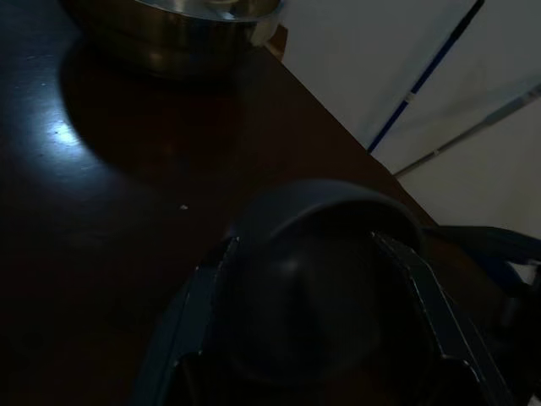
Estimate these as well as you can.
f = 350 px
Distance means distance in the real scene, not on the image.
* **est. distance the spot at 161,235 to the spot at 472,21:** 0.95 metres.
* **larger camera distance the spot at 161,368 or the spot at 161,235:** The spot at 161,235.
* **the spot at 24,193 depth value:** 0.17 metres.
* **distance from camera to the spot at 47,89:** 0.22 metres.
* **measured depth of the spot at 219,125:** 0.26 metres.
